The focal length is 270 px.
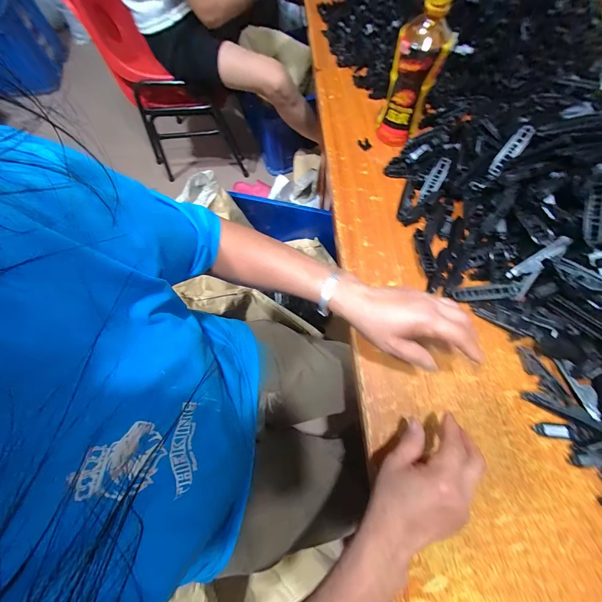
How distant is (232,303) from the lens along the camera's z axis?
701mm

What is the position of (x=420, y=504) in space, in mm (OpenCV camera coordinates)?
(106, 179, 239)

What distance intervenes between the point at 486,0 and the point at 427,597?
855 mm

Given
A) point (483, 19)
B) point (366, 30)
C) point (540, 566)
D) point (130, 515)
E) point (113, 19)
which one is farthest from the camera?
point (113, 19)

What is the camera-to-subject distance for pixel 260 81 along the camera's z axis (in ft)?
2.61

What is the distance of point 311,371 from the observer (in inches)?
18.74

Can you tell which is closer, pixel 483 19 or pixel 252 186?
pixel 483 19

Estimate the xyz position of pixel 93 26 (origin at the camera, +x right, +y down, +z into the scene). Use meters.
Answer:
(-0.704, -0.932, 0.921)

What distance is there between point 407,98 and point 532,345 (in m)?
0.41

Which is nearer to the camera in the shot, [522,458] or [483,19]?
[522,458]

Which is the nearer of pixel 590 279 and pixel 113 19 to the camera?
pixel 590 279

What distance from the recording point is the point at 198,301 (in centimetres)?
66.4

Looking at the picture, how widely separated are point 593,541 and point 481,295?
29.6 cm

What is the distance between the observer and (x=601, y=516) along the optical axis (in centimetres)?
30.8

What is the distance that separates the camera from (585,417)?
32.6 centimetres

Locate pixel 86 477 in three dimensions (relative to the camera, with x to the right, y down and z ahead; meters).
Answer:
(-0.152, 0.126, 0.193)

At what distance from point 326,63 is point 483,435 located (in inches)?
28.90

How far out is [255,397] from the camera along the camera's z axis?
44.9 cm

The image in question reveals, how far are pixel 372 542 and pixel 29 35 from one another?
2.58m

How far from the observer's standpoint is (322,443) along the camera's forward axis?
52.7 centimetres

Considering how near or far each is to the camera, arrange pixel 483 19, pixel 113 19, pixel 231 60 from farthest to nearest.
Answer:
1. pixel 113 19
2. pixel 231 60
3. pixel 483 19

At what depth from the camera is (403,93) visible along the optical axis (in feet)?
1.38

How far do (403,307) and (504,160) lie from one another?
32.5 cm
